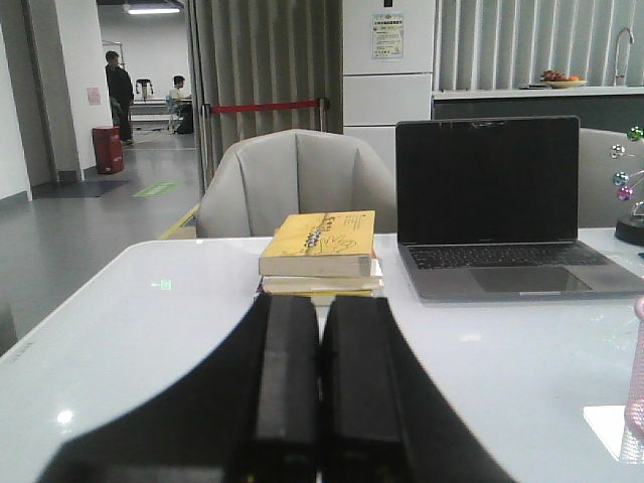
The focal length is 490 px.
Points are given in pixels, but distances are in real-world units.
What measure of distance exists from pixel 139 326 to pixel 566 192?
2.244ft

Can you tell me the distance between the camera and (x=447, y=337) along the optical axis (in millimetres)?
547

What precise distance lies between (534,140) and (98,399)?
0.722m

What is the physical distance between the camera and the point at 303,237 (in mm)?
701

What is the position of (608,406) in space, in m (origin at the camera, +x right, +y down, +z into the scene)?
(0.245, 0.160, 0.426)

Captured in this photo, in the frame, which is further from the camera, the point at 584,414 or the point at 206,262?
the point at 206,262

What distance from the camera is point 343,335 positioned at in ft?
0.310

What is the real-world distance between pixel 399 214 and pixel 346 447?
30.33 inches

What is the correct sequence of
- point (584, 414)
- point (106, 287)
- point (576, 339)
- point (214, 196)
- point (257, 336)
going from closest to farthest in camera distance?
point (257, 336)
point (584, 414)
point (576, 339)
point (106, 287)
point (214, 196)

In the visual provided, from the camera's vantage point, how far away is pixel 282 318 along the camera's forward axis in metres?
0.103

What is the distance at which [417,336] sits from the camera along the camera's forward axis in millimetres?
552

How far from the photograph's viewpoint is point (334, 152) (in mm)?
1192

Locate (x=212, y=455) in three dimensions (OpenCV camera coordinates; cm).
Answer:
(-1.4, 2.9, 6.2)

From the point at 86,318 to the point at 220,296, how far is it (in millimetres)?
166

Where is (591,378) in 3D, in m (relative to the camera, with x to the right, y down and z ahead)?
(0.251, 0.149, 0.465)

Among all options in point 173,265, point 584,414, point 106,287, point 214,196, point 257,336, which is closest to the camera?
point 257,336

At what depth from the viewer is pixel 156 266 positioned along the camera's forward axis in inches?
31.24

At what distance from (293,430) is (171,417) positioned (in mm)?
17

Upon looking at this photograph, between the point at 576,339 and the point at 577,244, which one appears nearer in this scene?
the point at 576,339

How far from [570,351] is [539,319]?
72 mm

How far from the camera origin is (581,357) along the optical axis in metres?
0.500

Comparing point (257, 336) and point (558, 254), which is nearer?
point (257, 336)

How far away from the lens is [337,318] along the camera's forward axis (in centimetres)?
10.0
